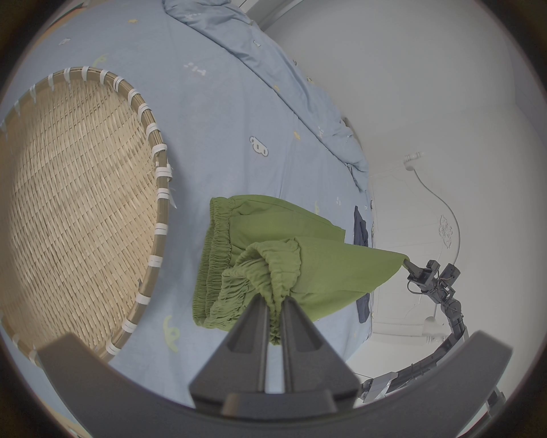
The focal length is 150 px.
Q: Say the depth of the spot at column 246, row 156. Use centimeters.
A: 26.5 centimeters
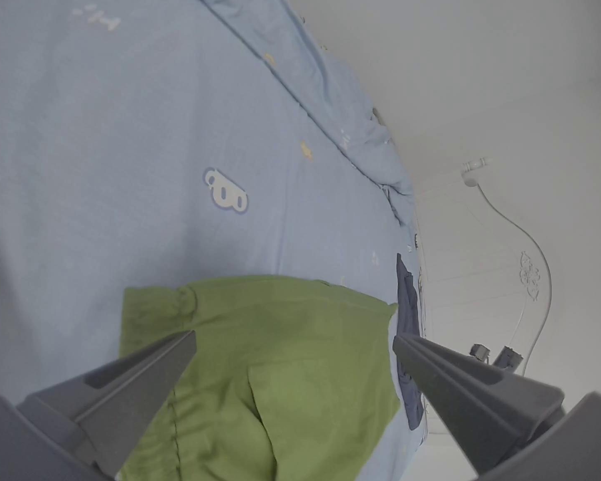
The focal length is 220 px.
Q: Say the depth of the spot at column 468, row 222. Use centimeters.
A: 97.6 centimeters
